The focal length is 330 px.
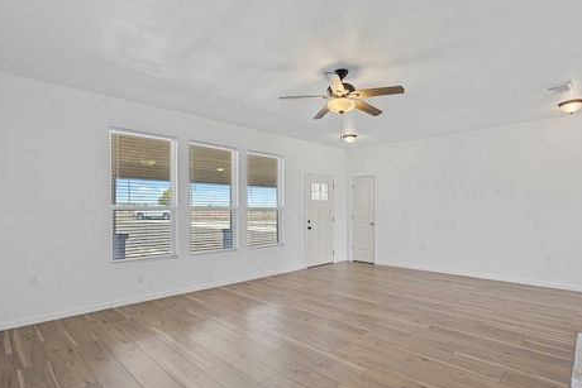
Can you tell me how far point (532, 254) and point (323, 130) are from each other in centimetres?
410

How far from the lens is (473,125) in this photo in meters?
5.58

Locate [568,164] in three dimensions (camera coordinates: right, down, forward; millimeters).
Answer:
(4310, -444, 4875)

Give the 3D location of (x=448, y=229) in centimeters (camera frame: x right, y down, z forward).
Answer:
(308, 70, 619)

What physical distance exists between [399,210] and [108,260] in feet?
17.8

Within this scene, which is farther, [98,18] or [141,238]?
[141,238]

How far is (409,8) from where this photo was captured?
236cm

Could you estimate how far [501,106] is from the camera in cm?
455

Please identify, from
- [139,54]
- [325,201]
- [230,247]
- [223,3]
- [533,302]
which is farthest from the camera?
[325,201]

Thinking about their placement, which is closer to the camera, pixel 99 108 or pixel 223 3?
pixel 223 3

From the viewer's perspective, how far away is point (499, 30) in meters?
2.63

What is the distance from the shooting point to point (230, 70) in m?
3.50

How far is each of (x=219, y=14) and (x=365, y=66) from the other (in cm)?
148

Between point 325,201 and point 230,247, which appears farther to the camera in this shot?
point 325,201

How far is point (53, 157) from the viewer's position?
13.1 feet

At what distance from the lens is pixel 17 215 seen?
3740mm

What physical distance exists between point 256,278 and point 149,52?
4045 millimetres

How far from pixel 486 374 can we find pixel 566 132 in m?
4.43

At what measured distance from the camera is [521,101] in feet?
14.2

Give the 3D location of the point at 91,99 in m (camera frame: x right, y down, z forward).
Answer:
(-2.48, -1.17, 4.29)

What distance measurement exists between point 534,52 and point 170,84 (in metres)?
3.76

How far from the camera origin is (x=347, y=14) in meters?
2.45

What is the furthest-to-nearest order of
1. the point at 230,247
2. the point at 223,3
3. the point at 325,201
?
1. the point at 325,201
2. the point at 230,247
3. the point at 223,3
